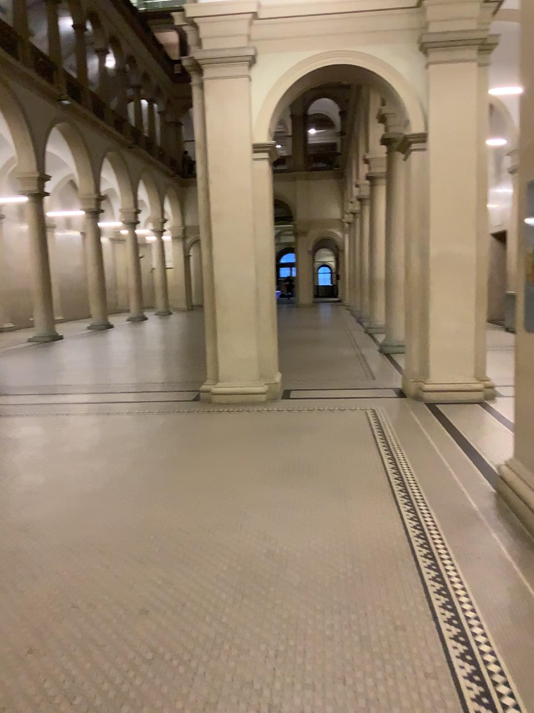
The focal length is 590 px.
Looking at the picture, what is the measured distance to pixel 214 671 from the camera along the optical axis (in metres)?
2.36

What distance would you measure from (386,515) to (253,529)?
0.87m

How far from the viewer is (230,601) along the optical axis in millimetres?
2846

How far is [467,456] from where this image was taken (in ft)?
15.9

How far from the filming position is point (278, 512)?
390cm

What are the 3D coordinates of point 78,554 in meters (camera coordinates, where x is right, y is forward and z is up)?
(-1.08, 3.39, -1.18)

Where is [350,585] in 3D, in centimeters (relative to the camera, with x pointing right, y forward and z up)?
(43, 297, -119)

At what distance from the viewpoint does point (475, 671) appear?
2.30 m

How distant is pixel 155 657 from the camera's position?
245 centimetres

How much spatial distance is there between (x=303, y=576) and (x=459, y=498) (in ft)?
4.95

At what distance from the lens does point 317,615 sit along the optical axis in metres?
2.72

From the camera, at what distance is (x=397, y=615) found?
2.70 m

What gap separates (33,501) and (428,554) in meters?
2.73

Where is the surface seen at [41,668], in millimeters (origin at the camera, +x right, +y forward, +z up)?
(-904, 2385, -1289)

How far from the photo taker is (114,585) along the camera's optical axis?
120 inches
